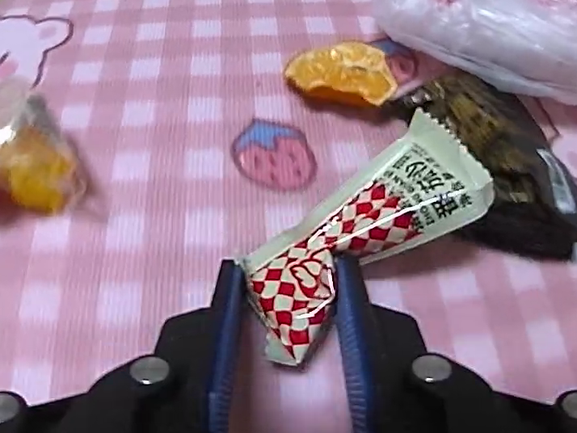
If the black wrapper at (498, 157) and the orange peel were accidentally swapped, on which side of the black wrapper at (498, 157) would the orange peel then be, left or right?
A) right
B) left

A

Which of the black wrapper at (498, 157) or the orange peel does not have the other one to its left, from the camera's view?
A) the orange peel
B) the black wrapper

A

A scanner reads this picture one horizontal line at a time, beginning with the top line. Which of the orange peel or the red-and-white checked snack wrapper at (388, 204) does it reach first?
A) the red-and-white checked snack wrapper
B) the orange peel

B

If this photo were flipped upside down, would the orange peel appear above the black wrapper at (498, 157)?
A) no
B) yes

A

